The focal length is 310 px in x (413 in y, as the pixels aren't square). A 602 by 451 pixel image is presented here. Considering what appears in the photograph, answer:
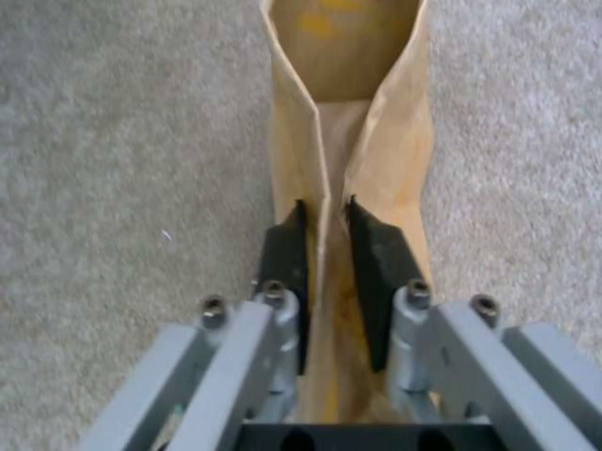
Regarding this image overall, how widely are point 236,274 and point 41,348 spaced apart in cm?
11.4

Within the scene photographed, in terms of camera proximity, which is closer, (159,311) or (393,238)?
(393,238)

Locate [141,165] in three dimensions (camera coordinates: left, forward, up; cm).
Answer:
(9.6, 18.0, 2.8)

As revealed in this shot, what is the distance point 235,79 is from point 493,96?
15.9cm

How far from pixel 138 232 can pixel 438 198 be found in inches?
6.93

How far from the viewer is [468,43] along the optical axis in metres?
0.19

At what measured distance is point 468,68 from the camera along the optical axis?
18.7cm

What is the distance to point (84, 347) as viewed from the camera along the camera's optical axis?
169mm

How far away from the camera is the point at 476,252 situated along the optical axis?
17.5 centimetres

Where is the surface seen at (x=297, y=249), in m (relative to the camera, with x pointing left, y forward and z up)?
(0.002, 0.099, -0.005)

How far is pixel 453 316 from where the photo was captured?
0.07m

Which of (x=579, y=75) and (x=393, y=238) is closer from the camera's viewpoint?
(x=393, y=238)

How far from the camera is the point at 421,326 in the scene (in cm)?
7.8

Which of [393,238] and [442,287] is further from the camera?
[442,287]

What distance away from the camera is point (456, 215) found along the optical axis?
0.18m

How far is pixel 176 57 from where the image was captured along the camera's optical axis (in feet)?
0.61

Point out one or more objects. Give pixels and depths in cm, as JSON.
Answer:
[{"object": "brown cardboard scrap", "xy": [351, 125], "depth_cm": 16.8}]

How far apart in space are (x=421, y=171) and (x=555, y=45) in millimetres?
113
